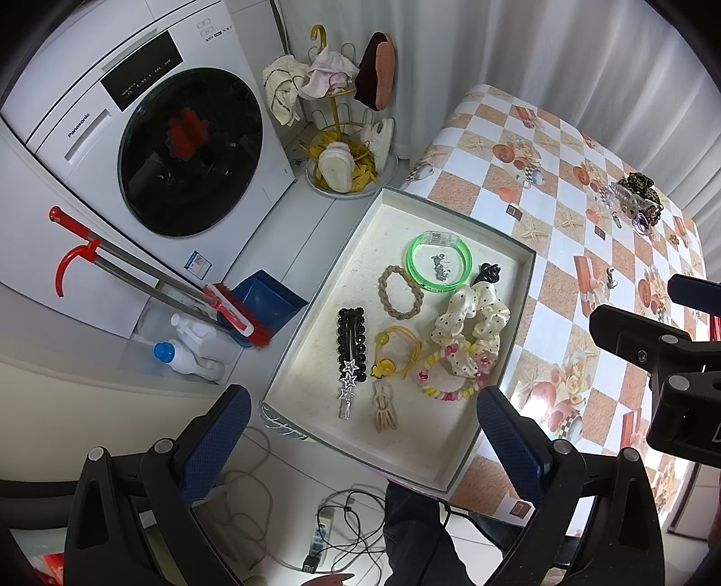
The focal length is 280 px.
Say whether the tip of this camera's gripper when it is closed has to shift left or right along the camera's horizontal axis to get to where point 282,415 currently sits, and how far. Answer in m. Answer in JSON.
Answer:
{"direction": "left", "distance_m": 0.081}

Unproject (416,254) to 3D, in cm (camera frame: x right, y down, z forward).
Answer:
(6.3, -6.4, 32.5)

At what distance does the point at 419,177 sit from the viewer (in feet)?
1.215

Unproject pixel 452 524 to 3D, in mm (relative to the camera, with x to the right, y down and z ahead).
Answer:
(285, 694, 654)

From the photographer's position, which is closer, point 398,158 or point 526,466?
point 526,466

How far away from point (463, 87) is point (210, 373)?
1.243m

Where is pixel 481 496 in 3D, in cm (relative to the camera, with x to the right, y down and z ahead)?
(13.2, 21.1, 23.9)

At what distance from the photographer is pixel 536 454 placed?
62mm

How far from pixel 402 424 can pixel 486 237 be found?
0.787 ft

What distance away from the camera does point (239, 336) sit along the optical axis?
2.665 ft

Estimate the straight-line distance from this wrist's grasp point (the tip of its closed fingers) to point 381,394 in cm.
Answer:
16.1

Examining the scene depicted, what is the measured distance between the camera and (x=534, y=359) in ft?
0.925

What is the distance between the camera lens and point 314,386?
0.957ft

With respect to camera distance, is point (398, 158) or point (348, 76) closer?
point (348, 76)

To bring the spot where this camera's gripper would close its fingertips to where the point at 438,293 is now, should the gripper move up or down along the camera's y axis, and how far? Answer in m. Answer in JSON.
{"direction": "up", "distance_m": 0.051}

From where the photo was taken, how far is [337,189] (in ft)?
3.345

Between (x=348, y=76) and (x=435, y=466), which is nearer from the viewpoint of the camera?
(x=435, y=466)

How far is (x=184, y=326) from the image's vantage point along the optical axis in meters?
0.704

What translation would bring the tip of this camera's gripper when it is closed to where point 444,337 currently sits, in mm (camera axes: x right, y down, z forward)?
(81, -5, 140)

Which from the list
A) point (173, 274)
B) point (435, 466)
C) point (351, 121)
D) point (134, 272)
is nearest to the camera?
point (435, 466)

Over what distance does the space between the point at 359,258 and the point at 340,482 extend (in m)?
0.733

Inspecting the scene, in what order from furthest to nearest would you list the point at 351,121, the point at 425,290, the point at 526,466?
the point at 351,121, the point at 425,290, the point at 526,466

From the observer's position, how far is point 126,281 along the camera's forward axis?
0.393m

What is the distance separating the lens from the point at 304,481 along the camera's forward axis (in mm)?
748

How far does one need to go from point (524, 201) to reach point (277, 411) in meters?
0.433

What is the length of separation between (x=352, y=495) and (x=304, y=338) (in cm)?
69.4

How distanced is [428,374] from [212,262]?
851 mm
